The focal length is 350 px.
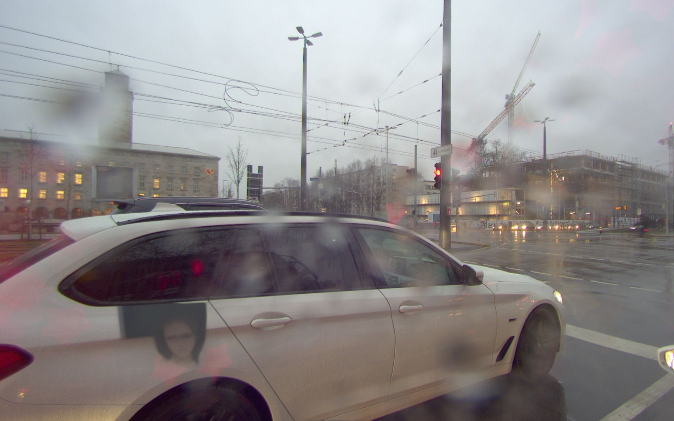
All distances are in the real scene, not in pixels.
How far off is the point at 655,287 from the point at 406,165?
960 centimetres

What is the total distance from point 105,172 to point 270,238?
177 feet

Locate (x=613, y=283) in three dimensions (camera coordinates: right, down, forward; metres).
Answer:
(5.93, 1.46, 7.48)

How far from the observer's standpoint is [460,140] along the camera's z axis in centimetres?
1423

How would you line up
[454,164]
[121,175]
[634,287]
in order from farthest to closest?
[121,175] > [454,164] > [634,287]

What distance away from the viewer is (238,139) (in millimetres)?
22069

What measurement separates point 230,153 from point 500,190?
223 feet

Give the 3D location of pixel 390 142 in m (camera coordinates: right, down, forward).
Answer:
(2.24, -2.99, 15.17)

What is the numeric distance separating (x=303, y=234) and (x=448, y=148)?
43.6ft

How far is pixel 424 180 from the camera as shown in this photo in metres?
15.2

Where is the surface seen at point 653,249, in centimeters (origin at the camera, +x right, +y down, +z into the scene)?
(2062, 232, 2273)

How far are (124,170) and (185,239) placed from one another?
53.8 meters

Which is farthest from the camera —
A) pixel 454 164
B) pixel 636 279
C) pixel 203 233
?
pixel 454 164

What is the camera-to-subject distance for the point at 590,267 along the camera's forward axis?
9.52 meters

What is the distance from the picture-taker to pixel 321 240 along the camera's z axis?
235 centimetres

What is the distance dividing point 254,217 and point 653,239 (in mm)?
29728

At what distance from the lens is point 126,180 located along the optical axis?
47.4 m

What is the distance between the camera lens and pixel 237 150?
72.6 feet

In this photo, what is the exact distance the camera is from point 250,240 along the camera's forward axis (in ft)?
6.77

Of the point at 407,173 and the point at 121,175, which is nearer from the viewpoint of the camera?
the point at 407,173

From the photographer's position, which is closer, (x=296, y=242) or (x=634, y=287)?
(x=296, y=242)

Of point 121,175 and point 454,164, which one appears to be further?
point 121,175

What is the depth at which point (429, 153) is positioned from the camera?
15.2m
